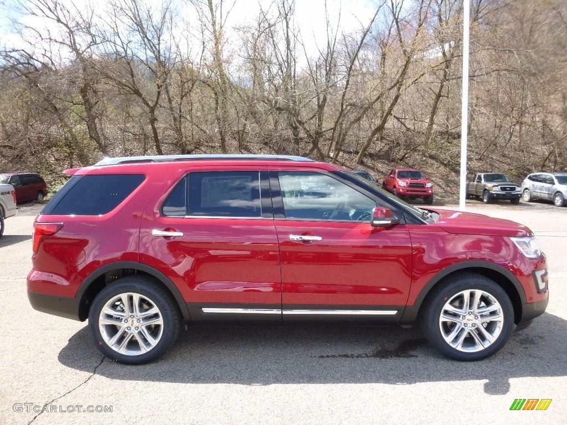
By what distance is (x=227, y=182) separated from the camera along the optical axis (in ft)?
12.3

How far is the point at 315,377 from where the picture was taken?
3.38 metres

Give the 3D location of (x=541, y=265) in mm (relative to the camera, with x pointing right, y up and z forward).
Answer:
(2317, -479, 3695)

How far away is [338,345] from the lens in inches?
157

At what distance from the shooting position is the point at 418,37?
71.6 ft

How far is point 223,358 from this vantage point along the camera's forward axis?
12.2 ft

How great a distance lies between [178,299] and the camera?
3.60 m

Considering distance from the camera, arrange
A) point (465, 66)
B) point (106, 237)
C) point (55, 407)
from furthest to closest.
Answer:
point (465, 66) > point (106, 237) > point (55, 407)

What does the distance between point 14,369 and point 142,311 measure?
46.5 inches

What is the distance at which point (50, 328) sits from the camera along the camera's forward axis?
447 centimetres

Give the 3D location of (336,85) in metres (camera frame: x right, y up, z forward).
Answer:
(3.14, 7.47, 24.22)

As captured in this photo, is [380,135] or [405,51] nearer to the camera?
[405,51]

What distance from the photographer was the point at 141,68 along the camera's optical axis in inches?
874

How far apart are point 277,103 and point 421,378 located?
2112 centimetres

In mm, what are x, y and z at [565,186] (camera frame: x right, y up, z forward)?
(13201, 1207, 19312)

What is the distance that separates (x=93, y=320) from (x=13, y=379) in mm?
741

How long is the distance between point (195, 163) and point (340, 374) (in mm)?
2242

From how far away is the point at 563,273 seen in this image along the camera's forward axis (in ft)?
21.3

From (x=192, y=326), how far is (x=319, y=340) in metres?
1.26

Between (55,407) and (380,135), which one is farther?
(380,135)

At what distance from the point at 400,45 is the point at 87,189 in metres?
22.8

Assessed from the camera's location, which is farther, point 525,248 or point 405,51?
point 405,51

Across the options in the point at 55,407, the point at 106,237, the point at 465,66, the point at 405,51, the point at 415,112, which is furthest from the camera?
the point at 415,112
